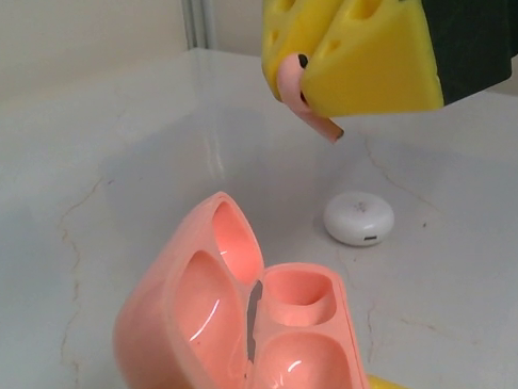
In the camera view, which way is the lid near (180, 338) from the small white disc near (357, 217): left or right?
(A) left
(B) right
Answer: A
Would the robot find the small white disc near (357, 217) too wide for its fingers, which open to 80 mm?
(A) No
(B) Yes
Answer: A
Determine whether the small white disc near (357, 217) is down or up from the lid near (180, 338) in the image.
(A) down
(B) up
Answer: B
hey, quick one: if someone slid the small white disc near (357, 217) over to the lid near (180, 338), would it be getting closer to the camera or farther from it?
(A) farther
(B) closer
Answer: B
